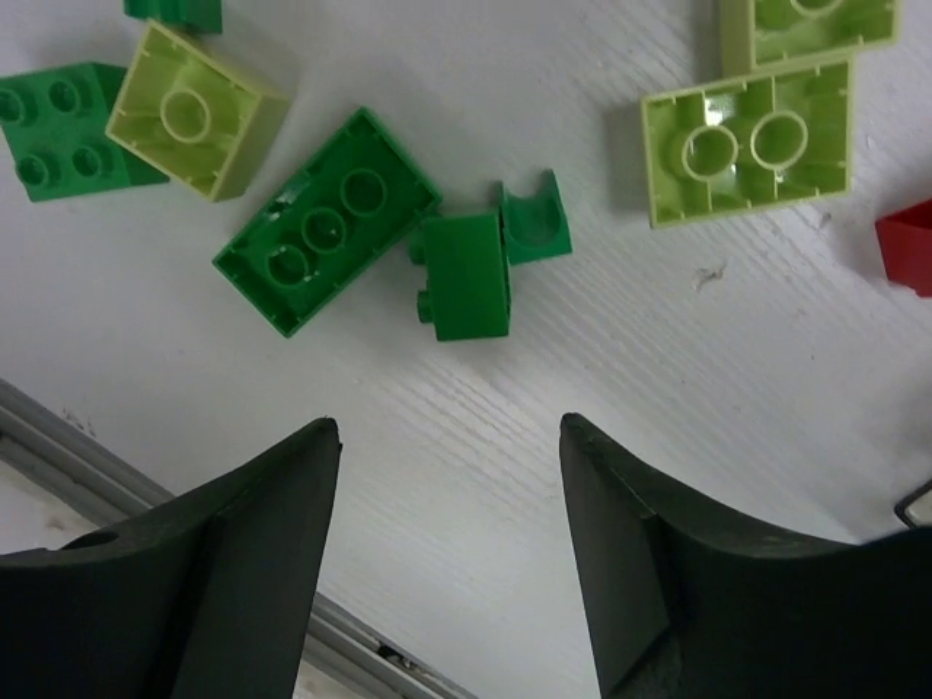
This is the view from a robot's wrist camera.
Because of the thin green lego at <53, 109>, which side of the frame is the risky lane, right or left?
left
If the thin green lego at <53, 109> were moved halfway toward the yellow-green brick at <201, 120>, would it then be left of the yellow-green brick at <201, 120> in the camera's view?
yes
Moving the yellow-green brick at <201, 120> only sideways to close the gap with the green brick at <360, 192>, does it go right or left?
right
